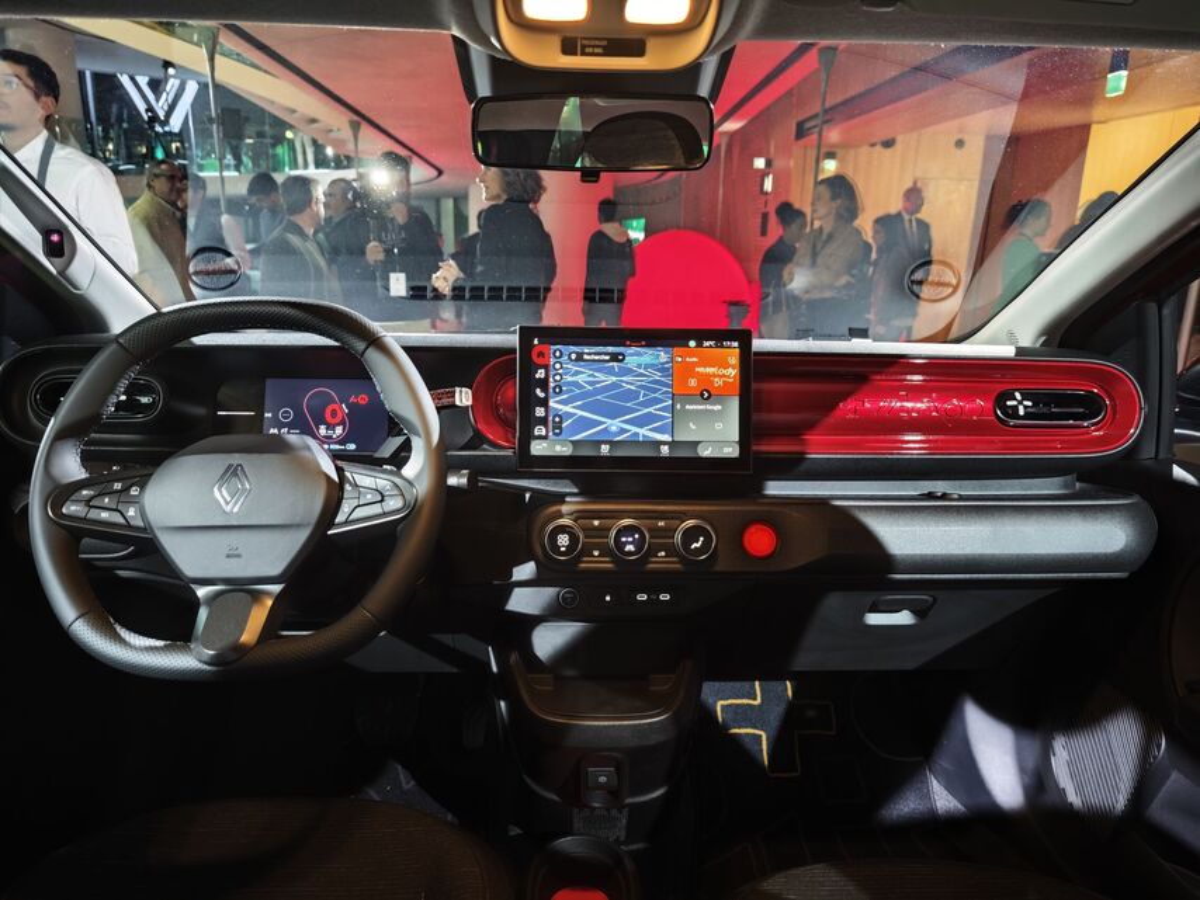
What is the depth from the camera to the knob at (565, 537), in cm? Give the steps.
Opposite edges: (563, 518), (563, 561)
Actual span across the view ≈ 4.6 cm
Span in the image = 561 - 518 = 43 px
Focal length ≈ 800 px
Depth = focal length × actual span / span in the image = 800 × 4.6 / 43 = 85.6 cm
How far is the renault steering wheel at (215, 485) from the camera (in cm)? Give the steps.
Opposite edges: (28, 482), (447, 482)
Actual span across the view ≈ 38.5 cm
Span in the image = 447 - 28 = 419 px
Depth = focal length × actual span / span in the image = 800 × 38.5 / 419 = 73.5 cm
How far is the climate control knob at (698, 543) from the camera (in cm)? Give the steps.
Opposite edges: (695, 519), (695, 561)
Actual span across the view ≈ 4.6 cm
Span in the image = 561 - 519 = 42 px
Depth = focal length × actual span / span in the image = 800 × 4.6 / 42 = 87.6 cm
